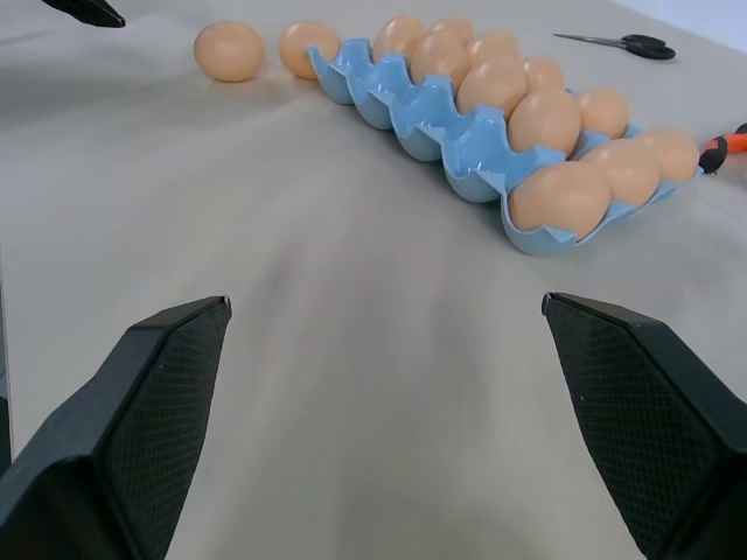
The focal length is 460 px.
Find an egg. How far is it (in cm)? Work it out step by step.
Position in the image: (305, 34)
Edges: (288, 69), (326, 24)
Size in the image = √((326 − 288)² + (69 − 24)²) = 59 px
Physical size ≈ 4.4 cm
Depth = focal length × physical size ÷ size in the image = 460 × 4.4 ÷ 59 = 34.3 cm
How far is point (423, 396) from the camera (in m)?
0.176
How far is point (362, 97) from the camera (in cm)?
31.4
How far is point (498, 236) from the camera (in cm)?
25.3
